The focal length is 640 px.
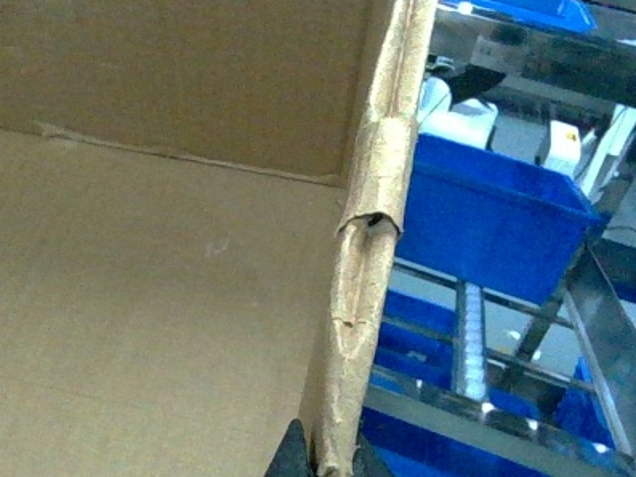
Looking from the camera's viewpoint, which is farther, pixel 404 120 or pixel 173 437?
pixel 173 437

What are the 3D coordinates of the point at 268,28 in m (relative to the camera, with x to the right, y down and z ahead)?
(-0.022, -0.090, 0.281)

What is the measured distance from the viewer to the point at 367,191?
0.340ft

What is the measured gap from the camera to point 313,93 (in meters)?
0.306

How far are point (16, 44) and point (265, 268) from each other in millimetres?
163

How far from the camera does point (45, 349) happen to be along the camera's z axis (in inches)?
11.07

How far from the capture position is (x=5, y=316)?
29.0cm

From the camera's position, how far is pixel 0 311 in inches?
11.46

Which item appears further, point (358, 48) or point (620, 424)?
point (620, 424)

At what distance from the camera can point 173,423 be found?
266 mm

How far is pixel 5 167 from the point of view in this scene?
0.344 m

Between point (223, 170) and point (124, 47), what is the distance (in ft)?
0.274

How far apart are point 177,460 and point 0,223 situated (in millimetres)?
160

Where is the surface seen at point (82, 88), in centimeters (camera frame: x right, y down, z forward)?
(-12.1, -7.7, 32.7)

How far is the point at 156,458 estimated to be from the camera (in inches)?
10.06

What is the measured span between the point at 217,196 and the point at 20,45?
121mm

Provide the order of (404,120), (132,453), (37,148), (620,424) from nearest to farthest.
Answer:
(404,120) < (132,453) < (37,148) < (620,424)

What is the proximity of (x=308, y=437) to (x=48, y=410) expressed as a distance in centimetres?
21.7

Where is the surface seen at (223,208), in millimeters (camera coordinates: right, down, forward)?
(-50, -15, 338)

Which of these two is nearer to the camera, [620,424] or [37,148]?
[37,148]

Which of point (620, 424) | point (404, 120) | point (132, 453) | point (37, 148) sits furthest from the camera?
point (620, 424)

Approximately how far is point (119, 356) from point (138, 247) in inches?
2.42

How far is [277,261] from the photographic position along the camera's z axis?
0.322m
